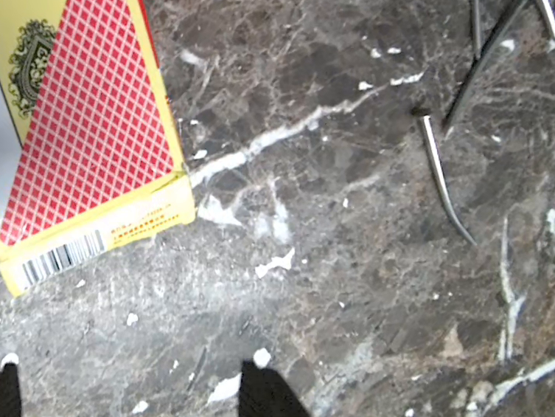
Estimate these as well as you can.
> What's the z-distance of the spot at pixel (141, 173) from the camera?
From where the picture was taken, the spot at pixel (141, 173) is about 15.1 centimeters away.
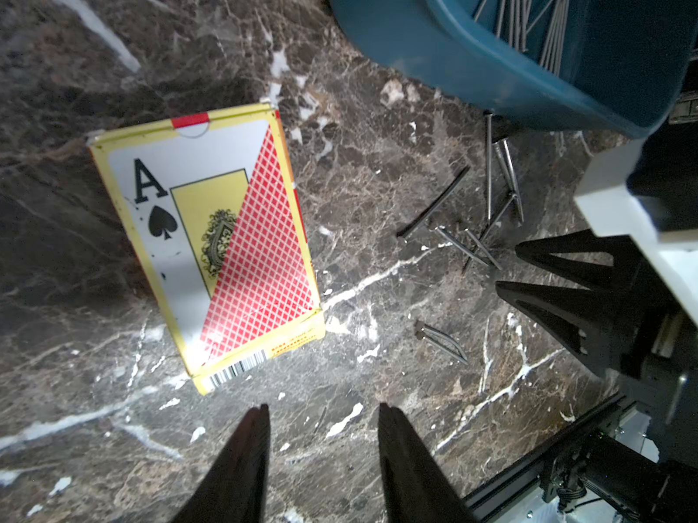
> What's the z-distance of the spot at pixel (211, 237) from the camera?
From where the picture was taken, the spot at pixel (211, 237) is about 11.2 centimeters away.
